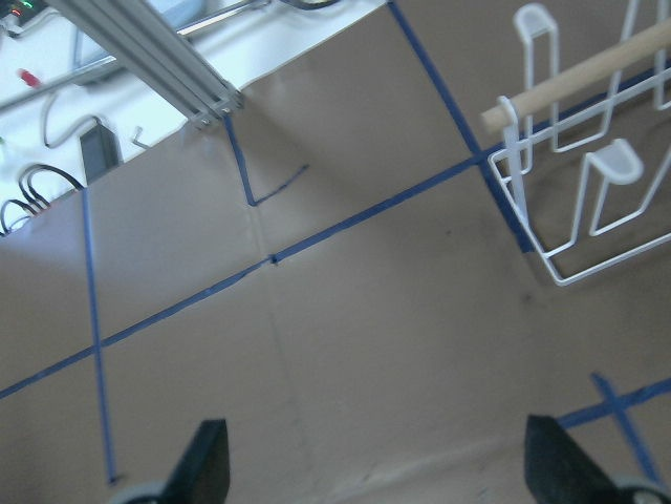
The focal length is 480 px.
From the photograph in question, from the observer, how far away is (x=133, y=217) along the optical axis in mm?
626

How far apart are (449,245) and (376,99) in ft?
0.62

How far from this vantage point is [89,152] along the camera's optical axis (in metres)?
0.78

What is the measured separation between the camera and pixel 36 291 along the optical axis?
0.66 m

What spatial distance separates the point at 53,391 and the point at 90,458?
0.351 ft

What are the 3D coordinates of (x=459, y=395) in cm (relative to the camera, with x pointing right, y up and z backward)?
(10.0, -12.3, -40.8)

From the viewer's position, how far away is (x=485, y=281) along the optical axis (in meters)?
0.43

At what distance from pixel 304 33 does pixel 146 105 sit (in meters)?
0.29

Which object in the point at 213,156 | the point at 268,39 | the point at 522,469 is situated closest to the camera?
the point at 522,469

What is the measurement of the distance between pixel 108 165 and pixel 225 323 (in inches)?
15.51

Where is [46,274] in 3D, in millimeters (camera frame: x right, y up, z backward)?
(-404, -35, -663)

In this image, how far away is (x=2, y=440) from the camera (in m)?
0.61

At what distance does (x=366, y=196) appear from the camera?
500 millimetres

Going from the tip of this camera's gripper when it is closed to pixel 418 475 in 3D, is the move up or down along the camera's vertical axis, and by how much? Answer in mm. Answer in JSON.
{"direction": "down", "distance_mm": 127}

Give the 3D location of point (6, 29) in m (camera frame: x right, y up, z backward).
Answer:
(-0.732, 0.479, -1.051)

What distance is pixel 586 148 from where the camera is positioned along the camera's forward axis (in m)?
0.42

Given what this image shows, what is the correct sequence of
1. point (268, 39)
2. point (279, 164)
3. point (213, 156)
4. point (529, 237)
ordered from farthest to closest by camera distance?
point (268, 39) → point (213, 156) → point (279, 164) → point (529, 237)

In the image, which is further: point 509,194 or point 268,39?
point 268,39

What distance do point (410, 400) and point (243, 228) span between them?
263 mm

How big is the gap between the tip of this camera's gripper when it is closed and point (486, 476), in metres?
0.27

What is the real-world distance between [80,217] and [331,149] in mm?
381

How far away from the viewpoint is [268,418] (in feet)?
1.54

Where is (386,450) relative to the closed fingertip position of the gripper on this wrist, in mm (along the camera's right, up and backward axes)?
(28, -114, -259)

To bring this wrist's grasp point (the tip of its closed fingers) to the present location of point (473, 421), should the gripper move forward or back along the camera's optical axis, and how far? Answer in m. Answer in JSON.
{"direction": "forward", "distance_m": 0.238}

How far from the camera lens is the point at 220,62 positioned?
29.87 inches

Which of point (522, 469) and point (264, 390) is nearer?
point (522, 469)

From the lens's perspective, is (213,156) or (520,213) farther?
(213,156)
